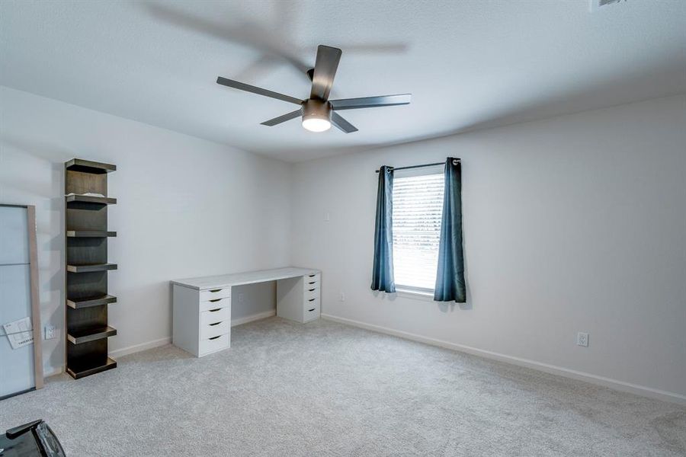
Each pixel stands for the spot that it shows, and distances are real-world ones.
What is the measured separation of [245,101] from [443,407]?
9.52 feet

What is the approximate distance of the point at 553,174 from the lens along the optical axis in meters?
2.96

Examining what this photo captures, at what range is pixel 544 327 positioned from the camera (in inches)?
118

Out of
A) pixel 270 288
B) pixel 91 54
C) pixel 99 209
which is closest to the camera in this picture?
pixel 91 54

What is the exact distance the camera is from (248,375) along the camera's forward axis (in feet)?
9.20

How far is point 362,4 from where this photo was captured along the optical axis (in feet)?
5.10

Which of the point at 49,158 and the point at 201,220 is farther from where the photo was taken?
the point at 201,220

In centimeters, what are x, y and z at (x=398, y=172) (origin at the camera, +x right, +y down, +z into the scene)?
(69, -70, 395)

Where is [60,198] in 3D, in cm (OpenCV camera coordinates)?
(-248, -26, 278)

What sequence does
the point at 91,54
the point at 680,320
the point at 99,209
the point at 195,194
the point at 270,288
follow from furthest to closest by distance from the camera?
the point at 270,288 > the point at 195,194 > the point at 99,209 > the point at 680,320 > the point at 91,54

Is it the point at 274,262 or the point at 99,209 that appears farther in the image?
the point at 274,262

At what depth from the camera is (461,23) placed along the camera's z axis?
167cm

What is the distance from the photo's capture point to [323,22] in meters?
1.68

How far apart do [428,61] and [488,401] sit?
2.51 metres

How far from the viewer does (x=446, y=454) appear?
6.09 ft

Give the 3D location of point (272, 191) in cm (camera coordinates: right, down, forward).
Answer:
(-107, -56, 478)

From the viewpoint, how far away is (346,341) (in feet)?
12.1

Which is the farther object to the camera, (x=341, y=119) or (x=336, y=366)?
(x=336, y=366)

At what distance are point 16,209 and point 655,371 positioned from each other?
5.24 metres

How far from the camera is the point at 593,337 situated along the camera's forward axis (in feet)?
9.11

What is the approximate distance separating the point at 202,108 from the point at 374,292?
2866mm

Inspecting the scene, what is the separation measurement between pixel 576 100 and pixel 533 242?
1281 mm

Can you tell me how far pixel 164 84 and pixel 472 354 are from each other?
3787 millimetres
